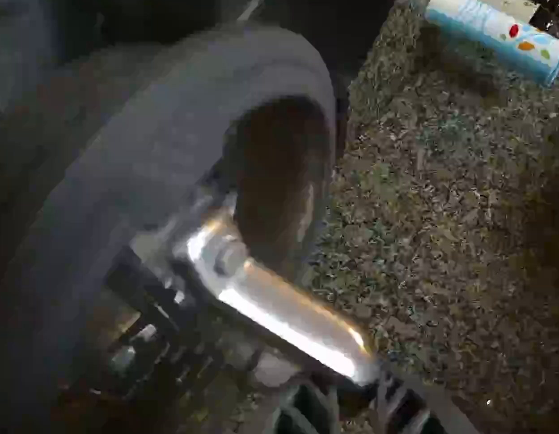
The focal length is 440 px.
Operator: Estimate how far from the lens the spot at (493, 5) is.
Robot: It's about 646mm away.
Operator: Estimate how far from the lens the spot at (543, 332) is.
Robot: It's about 494mm away.
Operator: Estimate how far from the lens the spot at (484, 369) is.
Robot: It's about 484mm away.
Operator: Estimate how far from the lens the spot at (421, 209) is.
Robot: It's about 601mm away.
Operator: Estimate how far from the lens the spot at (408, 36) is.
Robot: It's about 622mm away.
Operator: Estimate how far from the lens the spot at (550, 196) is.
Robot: It's about 585mm away.
